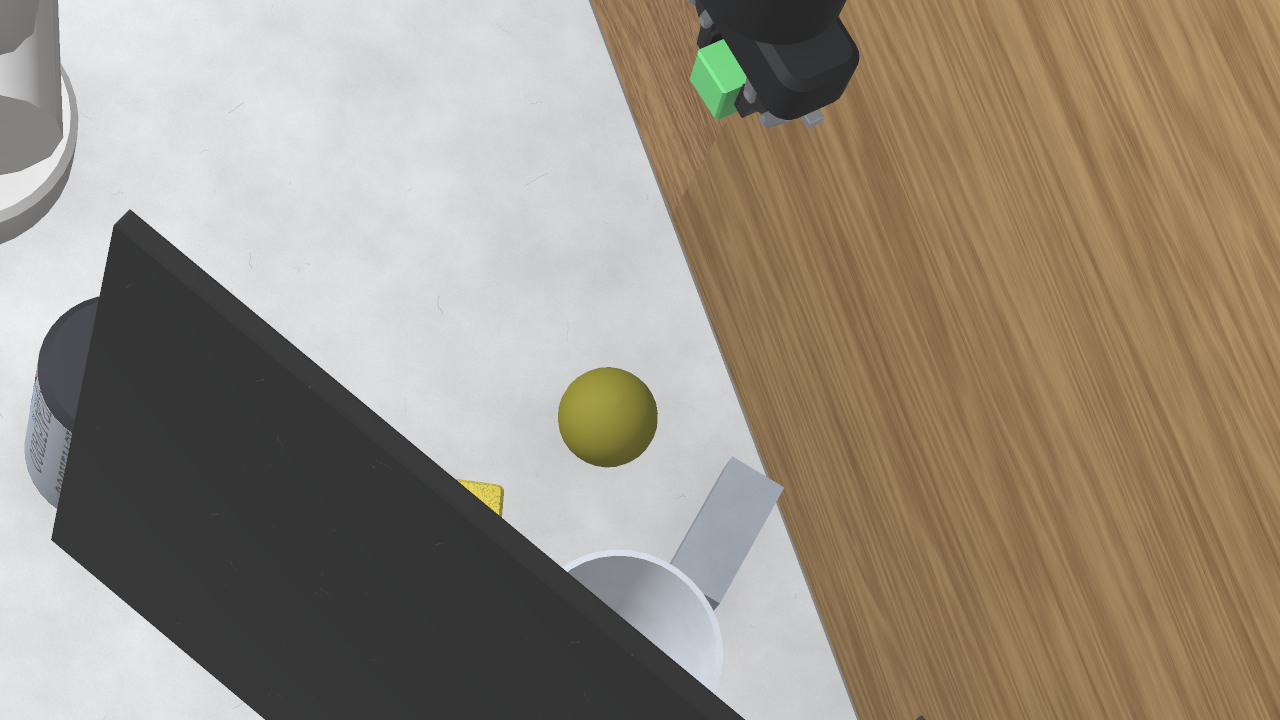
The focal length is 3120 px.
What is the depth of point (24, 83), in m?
1.383
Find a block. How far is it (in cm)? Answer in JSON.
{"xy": [726, 529], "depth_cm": 152.6}
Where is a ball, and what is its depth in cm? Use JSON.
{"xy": [607, 417], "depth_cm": 150.0}
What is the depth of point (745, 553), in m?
1.523
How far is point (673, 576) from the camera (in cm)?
141.3
